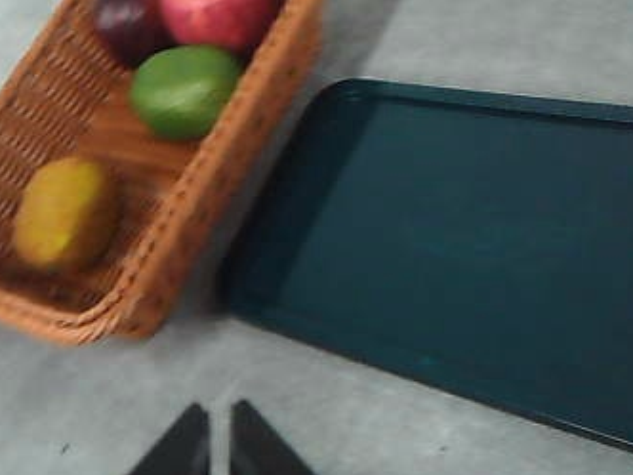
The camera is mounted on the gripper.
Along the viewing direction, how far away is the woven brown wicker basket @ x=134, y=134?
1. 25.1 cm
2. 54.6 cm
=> 2
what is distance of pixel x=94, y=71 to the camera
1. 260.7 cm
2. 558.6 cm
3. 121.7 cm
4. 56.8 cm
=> 4
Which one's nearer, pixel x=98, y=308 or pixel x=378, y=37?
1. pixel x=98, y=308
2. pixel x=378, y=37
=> 1
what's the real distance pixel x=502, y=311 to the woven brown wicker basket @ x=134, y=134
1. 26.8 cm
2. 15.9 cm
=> 1
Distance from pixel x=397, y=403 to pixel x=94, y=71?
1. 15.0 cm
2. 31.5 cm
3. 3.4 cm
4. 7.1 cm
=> 2
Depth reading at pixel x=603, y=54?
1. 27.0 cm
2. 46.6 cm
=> 2
